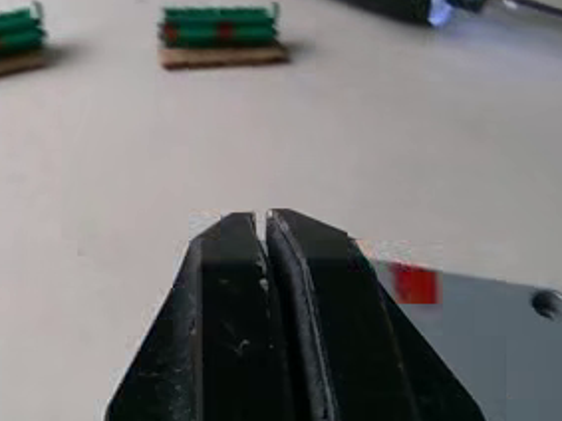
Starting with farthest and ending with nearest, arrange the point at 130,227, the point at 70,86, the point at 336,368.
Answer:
1. the point at 70,86
2. the point at 130,227
3. the point at 336,368

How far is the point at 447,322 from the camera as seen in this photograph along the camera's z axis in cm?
15.5

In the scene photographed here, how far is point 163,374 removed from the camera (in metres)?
0.068

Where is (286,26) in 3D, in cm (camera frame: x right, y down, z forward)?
(0.2, -7.9, 33.6)

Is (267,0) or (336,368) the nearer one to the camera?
(336,368)

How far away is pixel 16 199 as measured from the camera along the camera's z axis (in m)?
0.249

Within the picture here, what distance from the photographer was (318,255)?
0.081 m

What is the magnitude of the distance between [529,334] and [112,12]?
0.780 feet

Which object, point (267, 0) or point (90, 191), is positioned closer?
point (90, 191)

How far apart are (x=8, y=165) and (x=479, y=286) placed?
0.166m

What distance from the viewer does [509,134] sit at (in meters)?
0.300

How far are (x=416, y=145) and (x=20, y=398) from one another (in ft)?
0.534

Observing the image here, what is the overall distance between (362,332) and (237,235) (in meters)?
0.020

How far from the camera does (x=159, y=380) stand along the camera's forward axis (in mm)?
68

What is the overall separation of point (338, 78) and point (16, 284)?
6.01 inches

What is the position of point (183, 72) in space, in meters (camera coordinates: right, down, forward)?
(-0.039, -0.054, 0.306)

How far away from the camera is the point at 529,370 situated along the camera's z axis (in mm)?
152

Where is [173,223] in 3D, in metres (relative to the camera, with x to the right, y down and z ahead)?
(-0.035, 0.004, 0.249)

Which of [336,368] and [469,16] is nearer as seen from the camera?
[336,368]

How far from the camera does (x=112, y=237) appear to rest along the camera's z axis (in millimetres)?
242

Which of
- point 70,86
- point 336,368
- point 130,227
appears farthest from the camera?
point 70,86

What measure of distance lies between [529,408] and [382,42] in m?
0.214

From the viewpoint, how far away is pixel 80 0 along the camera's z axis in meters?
0.335
